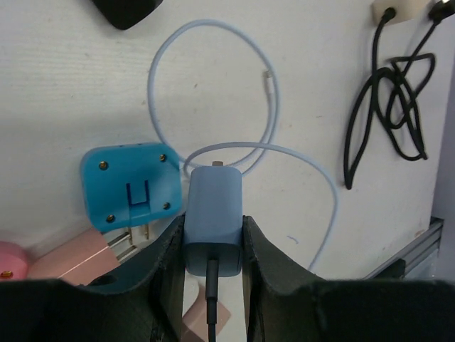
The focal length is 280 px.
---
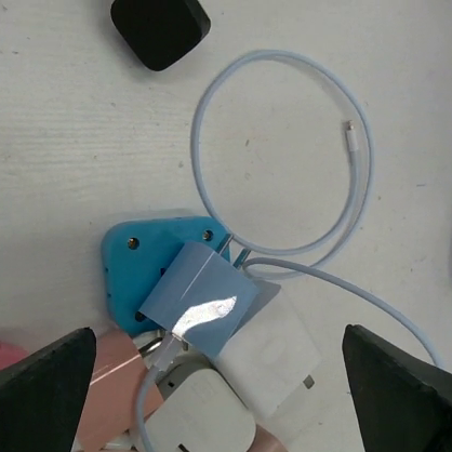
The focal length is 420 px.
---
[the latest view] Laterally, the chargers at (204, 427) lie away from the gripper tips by 1.3 cm left.
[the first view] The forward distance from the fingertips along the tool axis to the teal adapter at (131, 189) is 3.5 cm.
